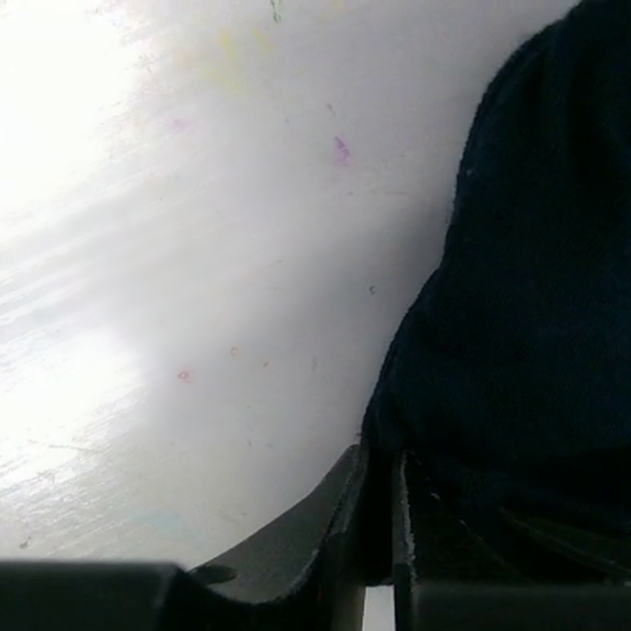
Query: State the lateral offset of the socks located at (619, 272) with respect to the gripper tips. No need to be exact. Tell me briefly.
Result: Just about 5 centimetres right.
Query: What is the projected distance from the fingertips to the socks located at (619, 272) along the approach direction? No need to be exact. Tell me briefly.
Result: About 3 centimetres.
